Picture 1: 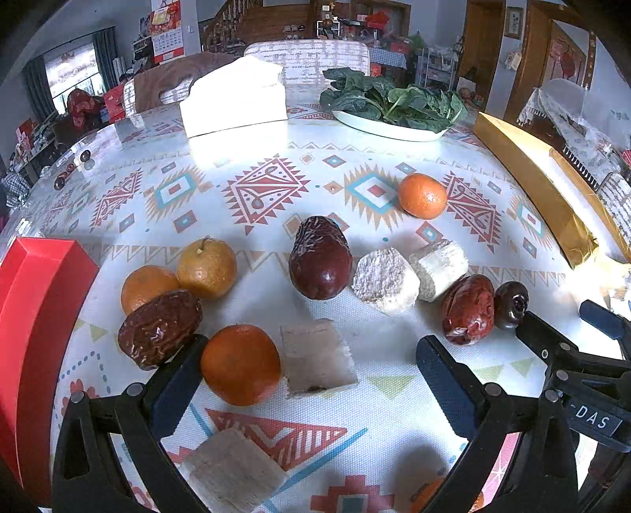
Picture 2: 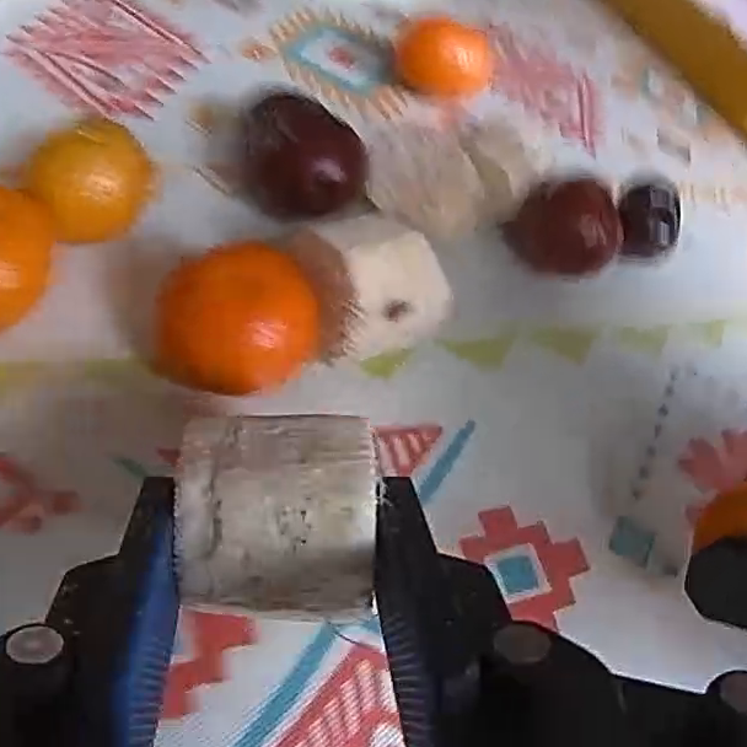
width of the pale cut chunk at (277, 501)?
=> 3.1 cm.
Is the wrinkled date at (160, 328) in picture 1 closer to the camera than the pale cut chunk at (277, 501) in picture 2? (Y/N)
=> Y.
